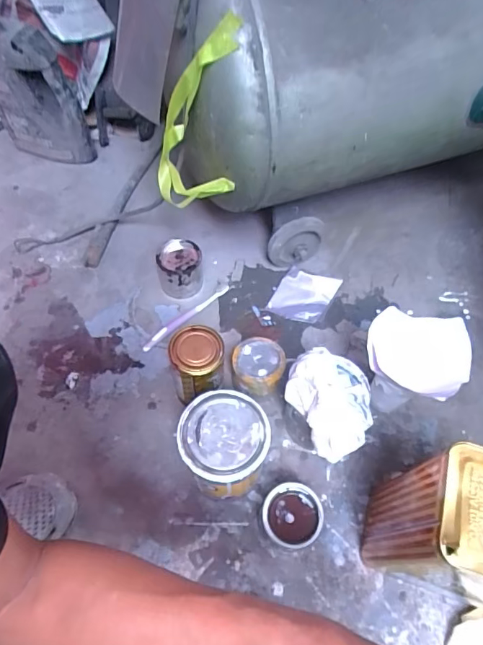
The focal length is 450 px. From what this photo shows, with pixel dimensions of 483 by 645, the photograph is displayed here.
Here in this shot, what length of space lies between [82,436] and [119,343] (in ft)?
0.522

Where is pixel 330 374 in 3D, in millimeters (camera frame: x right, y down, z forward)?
(110, 65, 556)

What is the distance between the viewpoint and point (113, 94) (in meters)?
0.907

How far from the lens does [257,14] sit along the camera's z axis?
1.522 ft

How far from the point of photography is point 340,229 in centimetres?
87.7

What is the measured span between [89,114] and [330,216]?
582mm

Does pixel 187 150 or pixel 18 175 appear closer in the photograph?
pixel 187 150

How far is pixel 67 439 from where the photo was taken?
2.146ft

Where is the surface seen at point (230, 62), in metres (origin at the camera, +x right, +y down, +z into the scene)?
(-0.012, -0.268, 0.463)

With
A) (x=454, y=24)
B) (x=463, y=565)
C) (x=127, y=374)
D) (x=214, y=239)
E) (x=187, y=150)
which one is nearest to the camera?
(x=463, y=565)

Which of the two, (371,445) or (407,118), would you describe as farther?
(371,445)

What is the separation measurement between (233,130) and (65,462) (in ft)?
1.625

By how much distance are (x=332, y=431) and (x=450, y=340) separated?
0.195m

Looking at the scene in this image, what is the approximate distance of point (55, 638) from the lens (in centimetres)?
28.4

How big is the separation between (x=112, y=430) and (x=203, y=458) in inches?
8.50

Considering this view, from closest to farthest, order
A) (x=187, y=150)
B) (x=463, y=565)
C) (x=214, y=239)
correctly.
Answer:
(x=463, y=565) < (x=187, y=150) < (x=214, y=239)

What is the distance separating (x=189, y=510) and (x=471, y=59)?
0.670m

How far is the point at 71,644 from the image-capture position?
0.283 meters

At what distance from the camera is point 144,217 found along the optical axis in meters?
0.872

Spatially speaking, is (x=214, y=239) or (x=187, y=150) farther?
(x=214, y=239)

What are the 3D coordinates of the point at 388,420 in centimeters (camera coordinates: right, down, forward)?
(22.3, 14.9, 68.3)

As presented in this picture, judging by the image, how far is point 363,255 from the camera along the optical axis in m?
0.854

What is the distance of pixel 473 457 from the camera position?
0.399m
